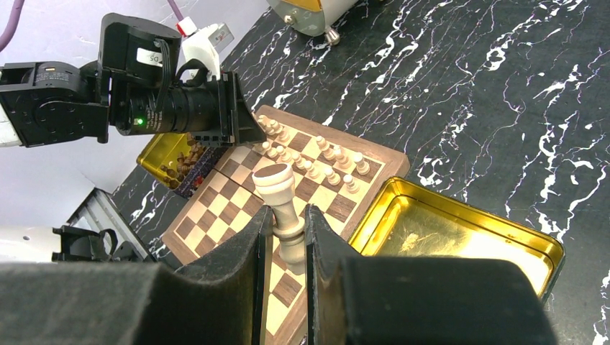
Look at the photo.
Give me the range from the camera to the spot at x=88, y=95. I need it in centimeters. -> roughly 30 cm
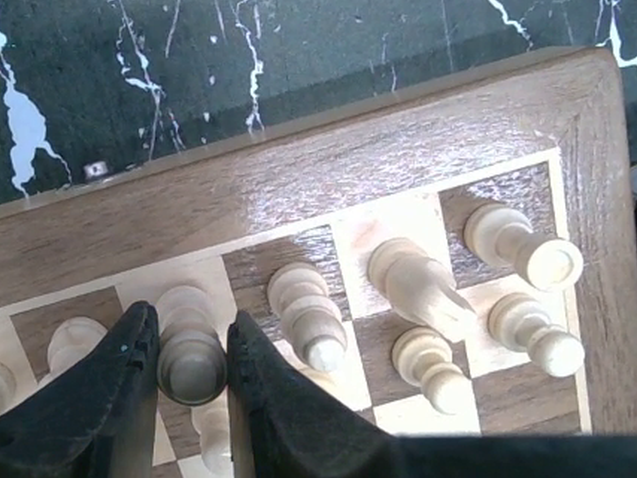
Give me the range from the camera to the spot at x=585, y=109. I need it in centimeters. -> roughly 18 cm
